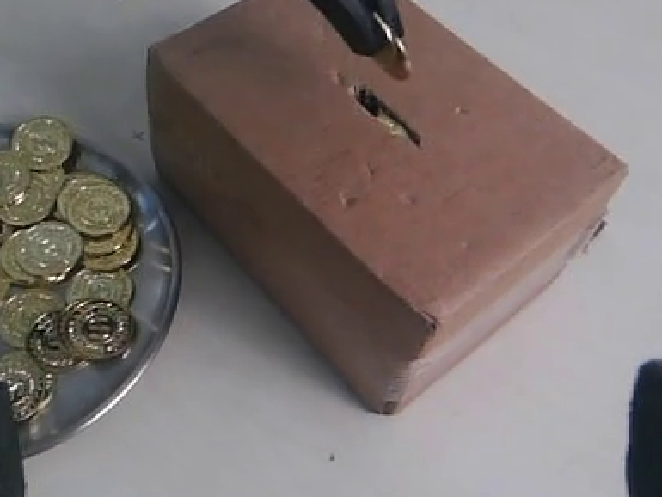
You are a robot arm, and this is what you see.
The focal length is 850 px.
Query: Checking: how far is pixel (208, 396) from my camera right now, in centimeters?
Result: Looks like 42.3 cm.
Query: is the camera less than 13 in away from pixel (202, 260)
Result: No.
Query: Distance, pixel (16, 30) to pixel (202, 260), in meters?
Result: They're about 0.219 m apart.
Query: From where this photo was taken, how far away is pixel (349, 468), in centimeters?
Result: The camera is 41.1 cm from pixel (349, 468).
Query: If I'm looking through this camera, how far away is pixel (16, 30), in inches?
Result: The camera is 21.6 in from pixel (16, 30).
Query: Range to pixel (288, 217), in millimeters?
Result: The depth is 382 mm.
